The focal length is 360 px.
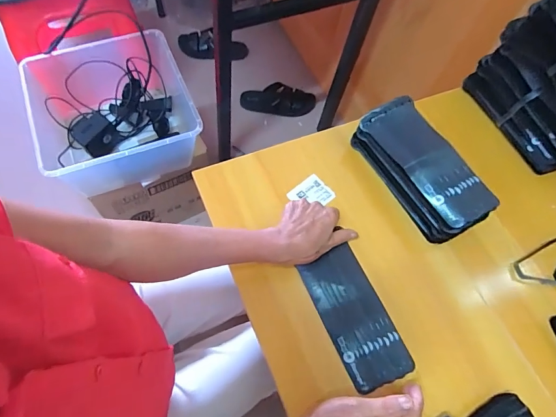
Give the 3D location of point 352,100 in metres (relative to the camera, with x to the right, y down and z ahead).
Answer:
(0.204, -0.303, 1.043)

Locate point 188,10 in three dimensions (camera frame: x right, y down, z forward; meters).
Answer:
(-0.347, -0.764, 1.374)

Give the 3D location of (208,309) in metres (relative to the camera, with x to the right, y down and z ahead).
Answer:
(-0.107, 0.153, 0.538)

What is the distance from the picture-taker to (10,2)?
2.469 ft

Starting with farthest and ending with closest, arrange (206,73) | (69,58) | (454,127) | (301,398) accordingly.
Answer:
(206,73)
(69,58)
(454,127)
(301,398)

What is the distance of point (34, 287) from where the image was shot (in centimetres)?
22.8

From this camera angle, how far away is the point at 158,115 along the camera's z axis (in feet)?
2.663

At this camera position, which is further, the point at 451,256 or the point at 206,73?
the point at 206,73

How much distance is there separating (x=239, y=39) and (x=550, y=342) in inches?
49.76

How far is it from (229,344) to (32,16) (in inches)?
33.45

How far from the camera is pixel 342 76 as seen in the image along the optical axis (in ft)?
3.452

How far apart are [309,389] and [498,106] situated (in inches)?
21.04

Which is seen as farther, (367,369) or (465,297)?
(465,297)

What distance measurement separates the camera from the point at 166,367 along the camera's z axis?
436mm

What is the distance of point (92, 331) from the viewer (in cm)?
28.2

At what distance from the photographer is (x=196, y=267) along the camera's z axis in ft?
1.322

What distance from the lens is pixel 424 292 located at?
0.528m

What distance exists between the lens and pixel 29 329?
8.62 inches

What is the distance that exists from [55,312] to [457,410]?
0.451 meters

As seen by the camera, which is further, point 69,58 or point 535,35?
point 69,58

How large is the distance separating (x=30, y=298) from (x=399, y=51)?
3.077 feet

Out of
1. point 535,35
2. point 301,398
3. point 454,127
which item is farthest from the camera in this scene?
point 454,127
